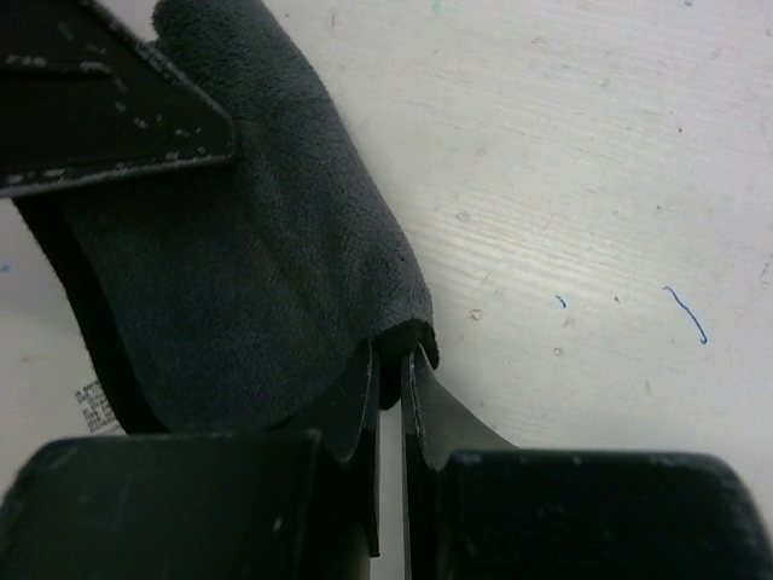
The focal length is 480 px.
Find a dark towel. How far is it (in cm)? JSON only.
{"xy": [226, 286], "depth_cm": 15.7}
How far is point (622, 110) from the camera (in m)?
0.17
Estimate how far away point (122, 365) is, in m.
0.16
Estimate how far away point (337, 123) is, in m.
0.16
